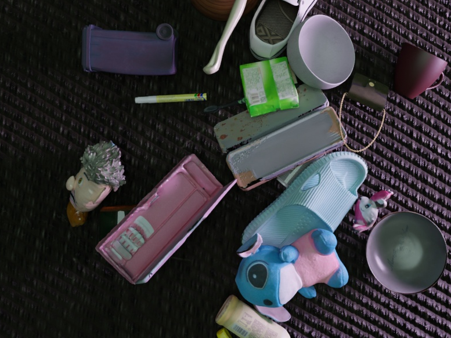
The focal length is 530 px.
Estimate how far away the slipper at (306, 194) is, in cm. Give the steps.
Edge pixels: (266, 244), (358, 155)
True span parallel to the image plane ≈ 23.1 cm
Span in pixels = sqrt((358 - 266)^2 + (244 - 155)^2) = 128 px
Distance from the camera = focal length * true span / span in pixels = 530 * 23.1 / 128 = 95.6 cm
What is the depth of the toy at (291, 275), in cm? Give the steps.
Edge pixels: (235, 276), (348, 276)
True span parallel to the image plane ≈ 19.5 cm
Span in pixels = 348 - 235 = 113 px
Distance from the camera = focal length * true span / span in pixels = 530 * 19.5 / 113 = 91.5 cm
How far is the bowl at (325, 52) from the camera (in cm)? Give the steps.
Edge pixels: (320, 14), (320, 89)
True span parallel to the image plane ≈ 13.8 cm
Span in pixels = 89 - 14 = 75 px
Distance from the camera = focal length * true span / span in pixels = 530 * 13.8 / 75 = 97.5 cm
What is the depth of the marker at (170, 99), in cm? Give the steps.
Edge pixels: (134, 100), (206, 96)
True span parallel to the image plane ≈ 13.6 cm
Span in pixels = sqrt((206 - 134)^2 + (100 - 96)^2) = 72 px
Distance from the camera = focal length * true span / span in pixels = 530 * 13.6 / 72 = 100.1 cm
